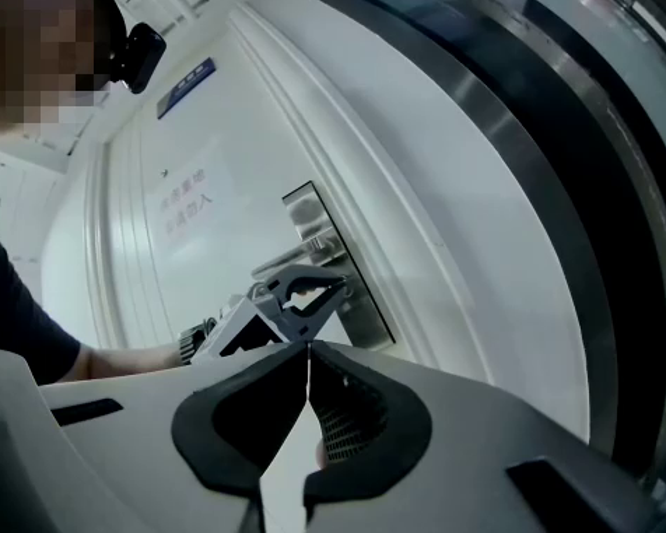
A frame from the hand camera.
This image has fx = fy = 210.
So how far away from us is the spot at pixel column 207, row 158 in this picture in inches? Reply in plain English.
The camera is 17.2 inches from the spot at pixel column 207, row 158.
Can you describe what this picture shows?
A person holds a gripper device up to the metal handle of a white door, seen past the dark jaws of another gripper in the foreground.
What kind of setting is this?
Indoors, by a white door
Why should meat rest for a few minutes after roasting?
Resting helps the meat hold on to its juices when it is cut.
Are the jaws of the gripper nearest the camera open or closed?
Closed or nearly closed
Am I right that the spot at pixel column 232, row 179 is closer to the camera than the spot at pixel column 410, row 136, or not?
No.
